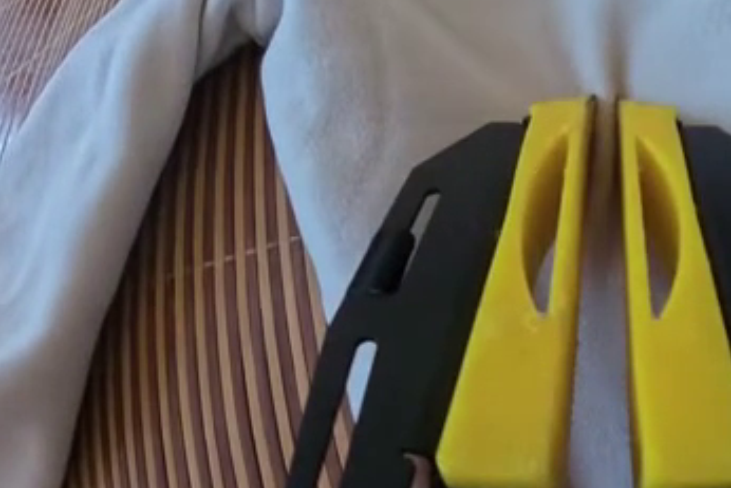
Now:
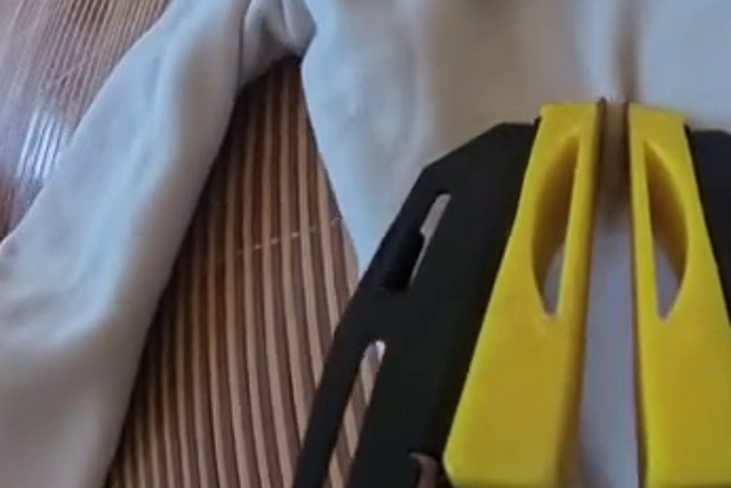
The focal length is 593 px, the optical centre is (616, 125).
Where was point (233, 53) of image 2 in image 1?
[190, 43]
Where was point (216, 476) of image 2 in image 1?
out of view
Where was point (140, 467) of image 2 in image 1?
out of view
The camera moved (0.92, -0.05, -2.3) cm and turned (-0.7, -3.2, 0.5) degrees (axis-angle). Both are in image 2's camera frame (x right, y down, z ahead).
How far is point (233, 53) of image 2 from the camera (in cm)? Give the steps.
Match in image 1: (190, 43)
Lens distortion: too large to triangulate
Estimated depth ≈ 28.7 cm
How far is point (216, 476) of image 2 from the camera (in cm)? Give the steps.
Match in image 1: out of view, so can't triangulate
Estimated depth ≈ 19.1 cm
